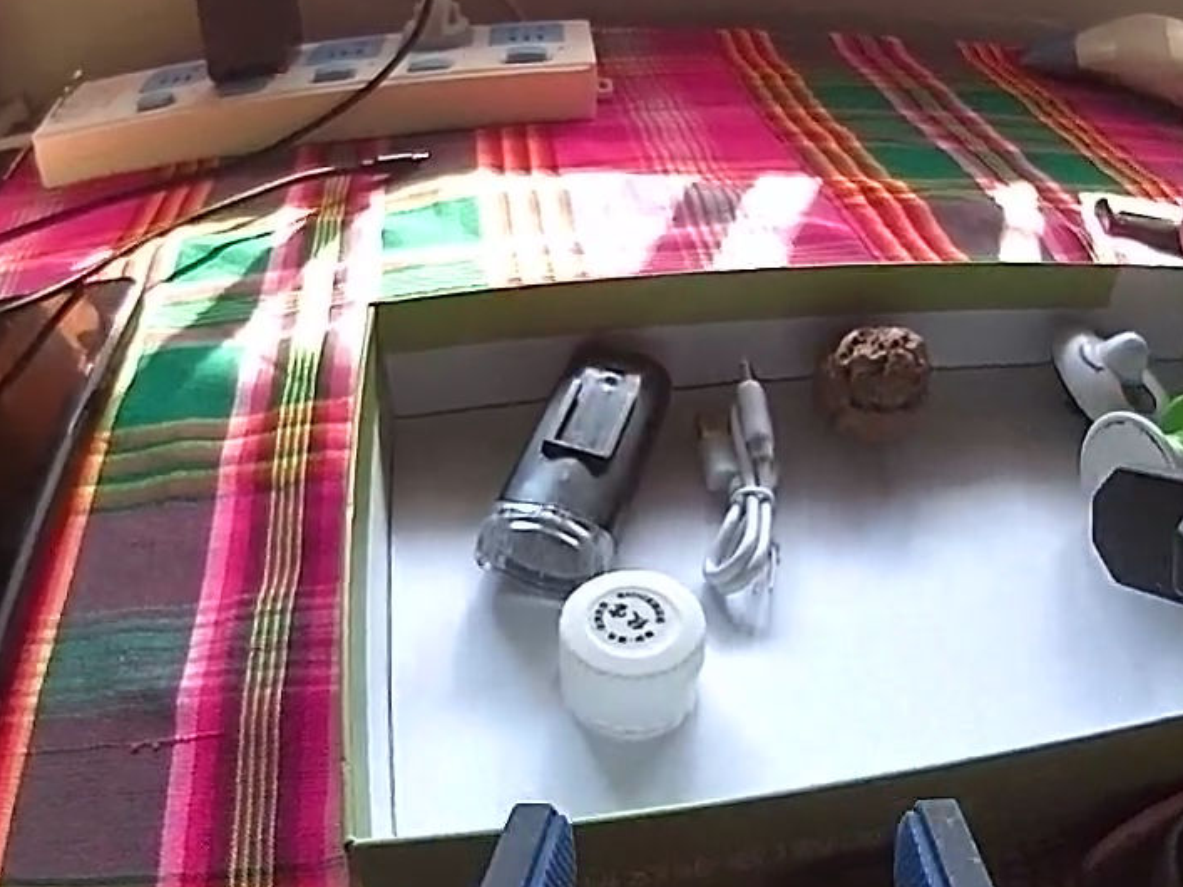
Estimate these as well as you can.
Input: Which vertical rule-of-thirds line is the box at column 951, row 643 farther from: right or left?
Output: left
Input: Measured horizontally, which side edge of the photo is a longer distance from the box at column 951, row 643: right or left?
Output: left
